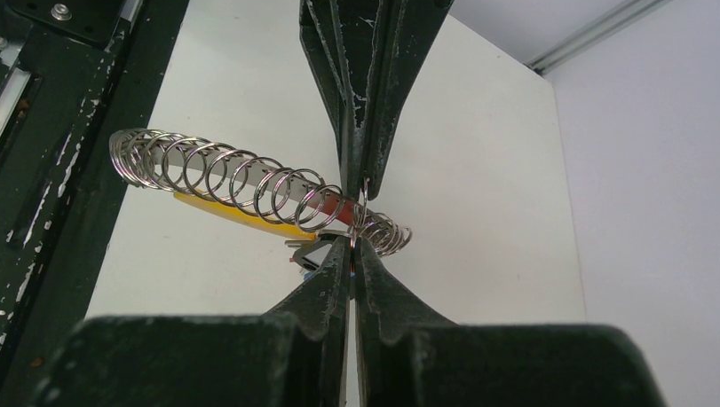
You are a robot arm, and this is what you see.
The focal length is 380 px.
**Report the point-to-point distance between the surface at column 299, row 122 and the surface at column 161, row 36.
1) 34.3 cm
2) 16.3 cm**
2) 16.3 cm

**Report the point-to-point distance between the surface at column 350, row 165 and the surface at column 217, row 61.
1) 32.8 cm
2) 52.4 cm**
1) 32.8 cm

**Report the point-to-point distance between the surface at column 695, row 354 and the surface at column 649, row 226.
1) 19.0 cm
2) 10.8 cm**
1) 19.0 cm

